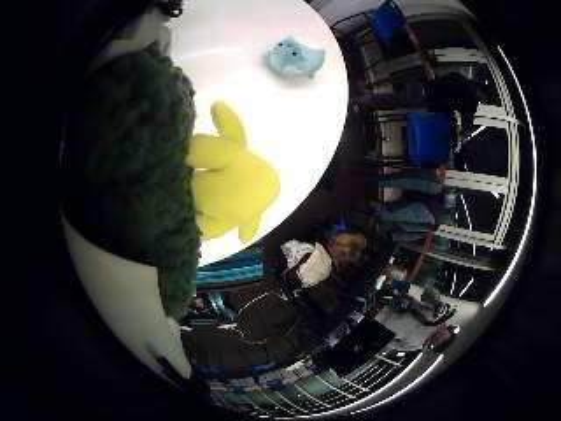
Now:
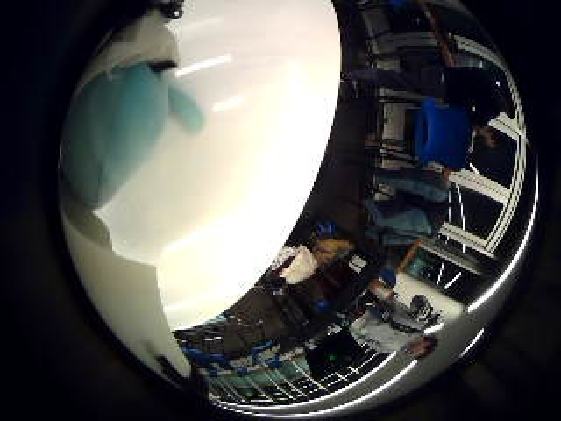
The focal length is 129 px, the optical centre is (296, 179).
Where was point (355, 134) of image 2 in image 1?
[358, 150]
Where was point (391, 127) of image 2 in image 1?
[389, 142]
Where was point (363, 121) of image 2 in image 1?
[365, 139]
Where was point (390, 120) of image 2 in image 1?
[387, 137]
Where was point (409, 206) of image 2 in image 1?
[411, 201]
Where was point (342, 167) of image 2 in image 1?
[350, 178]
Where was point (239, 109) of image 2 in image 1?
[317, 100]
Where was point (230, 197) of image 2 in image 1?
[313, 127]
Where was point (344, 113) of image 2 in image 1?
[349, 134]
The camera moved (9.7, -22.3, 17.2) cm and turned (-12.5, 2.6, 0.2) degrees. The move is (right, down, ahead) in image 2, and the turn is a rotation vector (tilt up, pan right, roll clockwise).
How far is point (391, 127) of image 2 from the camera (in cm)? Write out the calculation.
In image 1: (389, 142)
Lens distortion: too large to triangulate
Estimated depth ≈ 163.5 cm
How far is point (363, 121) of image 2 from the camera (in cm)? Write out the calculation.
In image 1: (365, 139)
Lens distortion: too large to triangulate
Estimated depth ≈ 137.4 cm
